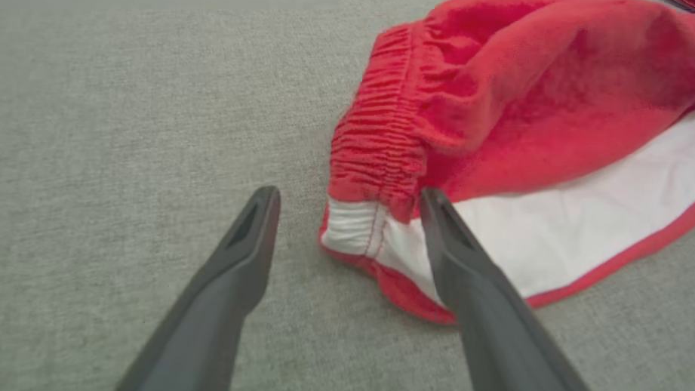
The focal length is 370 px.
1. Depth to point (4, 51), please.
Approx. 8 inches
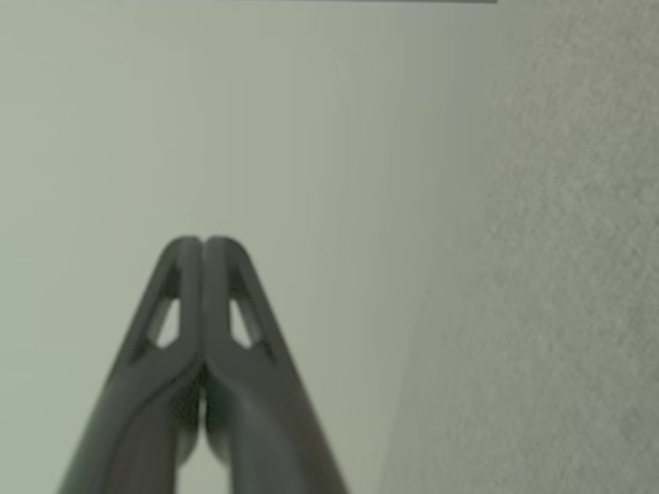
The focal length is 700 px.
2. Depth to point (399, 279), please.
Approx. 35 inches
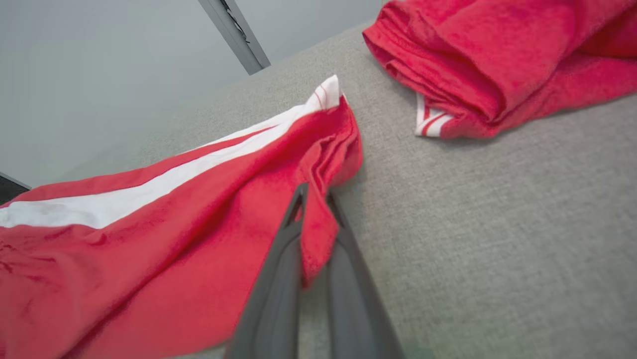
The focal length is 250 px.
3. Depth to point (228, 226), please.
Approx. 6 inches
